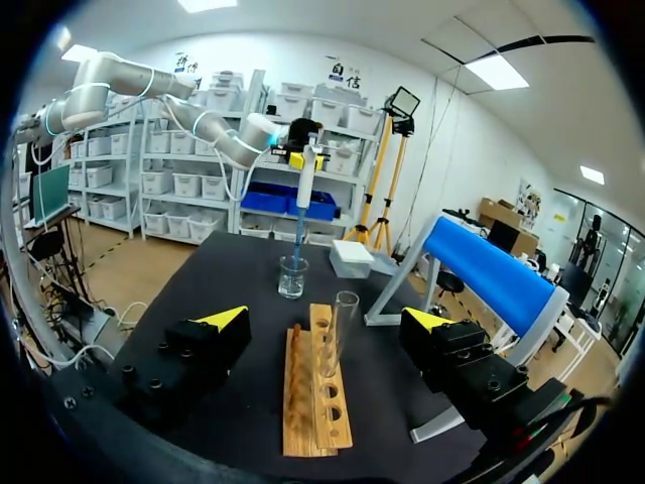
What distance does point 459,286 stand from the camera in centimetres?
156.6

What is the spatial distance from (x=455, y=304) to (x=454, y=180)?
64.85 inches

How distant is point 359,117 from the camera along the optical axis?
164.2cm

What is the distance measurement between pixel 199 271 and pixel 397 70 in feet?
9.242

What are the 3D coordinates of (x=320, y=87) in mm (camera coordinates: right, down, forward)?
(-63, -1642, 1935)

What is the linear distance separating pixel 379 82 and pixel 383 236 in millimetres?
1919

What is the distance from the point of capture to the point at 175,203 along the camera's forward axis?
195.7 cm

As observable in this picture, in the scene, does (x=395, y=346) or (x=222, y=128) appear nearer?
(x=395, y=346)

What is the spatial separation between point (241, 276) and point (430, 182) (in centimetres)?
264.8

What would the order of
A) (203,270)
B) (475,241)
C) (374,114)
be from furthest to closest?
1. (374,114)
2. (203,270)
3. (475,241)

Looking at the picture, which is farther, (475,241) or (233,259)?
(233,259)

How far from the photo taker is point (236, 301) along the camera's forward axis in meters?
0.421

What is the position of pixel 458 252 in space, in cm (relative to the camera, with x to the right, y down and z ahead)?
(20.6, 2.6, 28.8)

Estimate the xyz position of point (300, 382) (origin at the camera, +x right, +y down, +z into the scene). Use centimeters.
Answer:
(-3.9, 22.3, 26.6)

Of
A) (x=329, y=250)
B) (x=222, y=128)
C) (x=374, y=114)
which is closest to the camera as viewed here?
(x=222, y=128)

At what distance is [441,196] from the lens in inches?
100.88

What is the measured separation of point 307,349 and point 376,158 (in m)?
1.704

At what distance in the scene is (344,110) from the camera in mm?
1713

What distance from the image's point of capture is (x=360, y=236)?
1.947 metres

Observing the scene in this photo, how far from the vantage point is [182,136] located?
149.4 centimetres

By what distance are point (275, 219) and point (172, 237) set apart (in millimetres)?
1160

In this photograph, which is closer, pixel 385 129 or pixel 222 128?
pixel 222 128

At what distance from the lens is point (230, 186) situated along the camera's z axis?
1869mm
